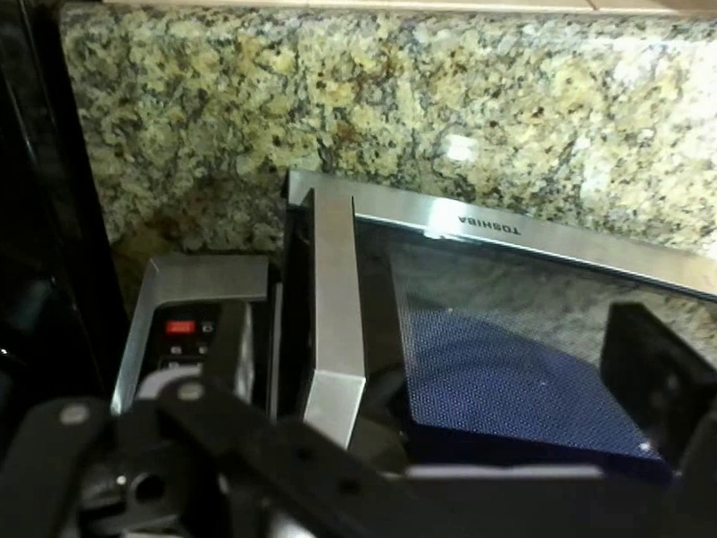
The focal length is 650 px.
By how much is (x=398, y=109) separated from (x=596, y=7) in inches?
5.95

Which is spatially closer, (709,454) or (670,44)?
(709,454)

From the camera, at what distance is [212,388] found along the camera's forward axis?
11.6 centimetres

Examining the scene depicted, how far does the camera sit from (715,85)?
0.470 m

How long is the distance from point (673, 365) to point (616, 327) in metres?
0.025

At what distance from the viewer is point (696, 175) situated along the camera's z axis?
522 mm

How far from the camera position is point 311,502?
82 mm

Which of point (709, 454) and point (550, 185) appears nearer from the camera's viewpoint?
point (709, 454)

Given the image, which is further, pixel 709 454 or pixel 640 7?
pixel 640 7

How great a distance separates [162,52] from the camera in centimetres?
43.4

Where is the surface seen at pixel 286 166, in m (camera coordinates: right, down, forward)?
(-0.056, -0.078, 0.497)

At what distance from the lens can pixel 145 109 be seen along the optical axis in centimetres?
46.1

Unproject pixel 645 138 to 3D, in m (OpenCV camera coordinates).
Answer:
(0.208, -0.095, 0.496)

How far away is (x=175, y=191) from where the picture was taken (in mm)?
505

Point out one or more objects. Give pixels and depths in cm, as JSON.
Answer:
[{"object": "microwave", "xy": [500, 322], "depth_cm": 49.3}]

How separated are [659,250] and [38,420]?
0.520 metres

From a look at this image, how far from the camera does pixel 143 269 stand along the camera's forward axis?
0.553 meters

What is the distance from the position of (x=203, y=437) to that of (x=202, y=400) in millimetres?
11
